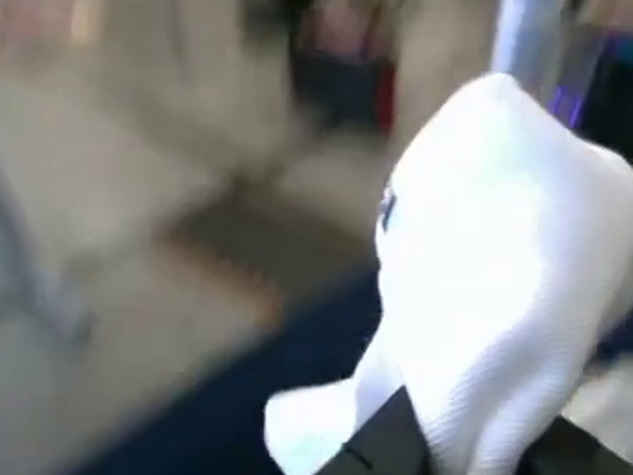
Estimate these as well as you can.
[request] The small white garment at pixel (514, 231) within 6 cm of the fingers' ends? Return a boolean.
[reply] true
